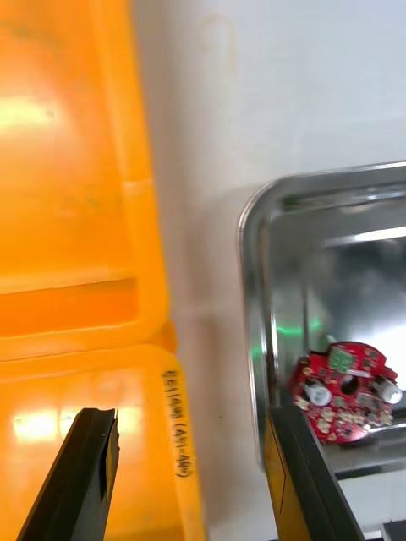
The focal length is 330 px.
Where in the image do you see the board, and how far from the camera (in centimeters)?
(346,404), 28.2 centimeters

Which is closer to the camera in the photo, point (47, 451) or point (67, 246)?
point (67, 246)

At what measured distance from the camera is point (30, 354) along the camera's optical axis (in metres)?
0.19

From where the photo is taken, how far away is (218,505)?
325 millimetres

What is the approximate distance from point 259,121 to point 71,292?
0.18 metres

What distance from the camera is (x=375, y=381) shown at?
0.28 m

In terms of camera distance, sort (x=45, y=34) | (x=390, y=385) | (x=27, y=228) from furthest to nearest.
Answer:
1. (x=390, y=385)
2. (x=27, y=228)
3. (x=45, y=34)

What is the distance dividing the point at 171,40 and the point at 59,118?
0.289 ft

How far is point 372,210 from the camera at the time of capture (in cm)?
24.7

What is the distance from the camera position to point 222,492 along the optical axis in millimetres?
321

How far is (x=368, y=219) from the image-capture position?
24.9cm

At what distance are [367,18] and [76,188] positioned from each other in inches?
8.74

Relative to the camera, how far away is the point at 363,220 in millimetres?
249

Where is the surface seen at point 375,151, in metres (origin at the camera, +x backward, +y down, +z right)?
(-0.237, -0.079, 0.129)

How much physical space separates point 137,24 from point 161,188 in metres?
0.10

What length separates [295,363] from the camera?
0.28 m

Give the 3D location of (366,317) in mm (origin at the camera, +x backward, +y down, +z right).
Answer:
(-273, 46, 142)
